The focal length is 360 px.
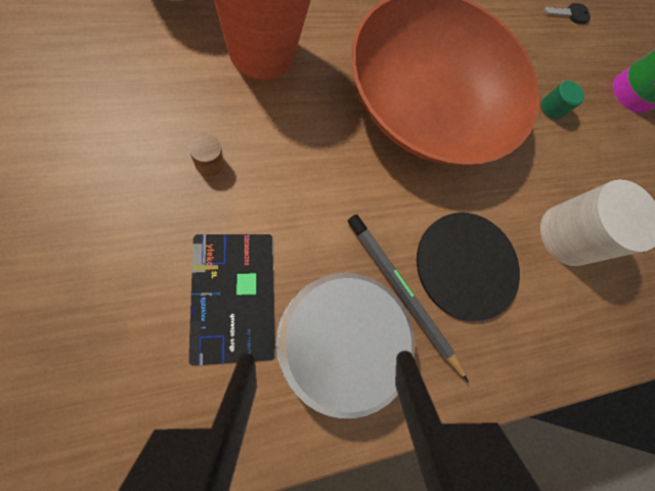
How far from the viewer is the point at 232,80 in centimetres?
27.9

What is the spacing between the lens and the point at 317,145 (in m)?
0.279

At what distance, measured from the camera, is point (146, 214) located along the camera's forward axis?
24.2 centimetres

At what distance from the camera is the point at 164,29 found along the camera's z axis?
279 mm

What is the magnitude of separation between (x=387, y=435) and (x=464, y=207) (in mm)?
181

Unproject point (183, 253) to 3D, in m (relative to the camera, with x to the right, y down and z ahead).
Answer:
(-0.097, 0.005, 0.240)

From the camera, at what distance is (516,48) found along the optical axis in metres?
0.294

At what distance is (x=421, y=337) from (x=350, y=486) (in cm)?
67.4

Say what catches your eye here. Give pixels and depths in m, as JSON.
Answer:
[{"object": "cylinder", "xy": [601, 224], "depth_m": 0.245}, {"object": "pencil", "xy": [405, 294], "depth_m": 0.252}, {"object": "card", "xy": [231, 299], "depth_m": 0.238}, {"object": "coaster", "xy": [468, 267], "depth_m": 0.272}, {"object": "cup", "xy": [262, 34], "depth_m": 0.234}, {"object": "can", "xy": [344, 345], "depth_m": 0.210}]

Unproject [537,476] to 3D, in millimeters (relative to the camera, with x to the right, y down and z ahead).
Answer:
(387, 425, 654)

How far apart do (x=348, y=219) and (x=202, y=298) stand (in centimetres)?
11.5

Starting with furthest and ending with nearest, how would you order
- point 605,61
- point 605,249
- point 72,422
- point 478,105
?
point 605,61
point 478,105
point 605,249
point 72,422

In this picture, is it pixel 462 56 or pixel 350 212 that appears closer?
pixel 350 212

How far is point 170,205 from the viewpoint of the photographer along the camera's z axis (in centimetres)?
24.6

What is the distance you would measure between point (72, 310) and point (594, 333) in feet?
1.234

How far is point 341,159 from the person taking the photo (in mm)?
280

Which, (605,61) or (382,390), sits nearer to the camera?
(382,390)

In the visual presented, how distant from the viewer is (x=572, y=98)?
309 millimetres
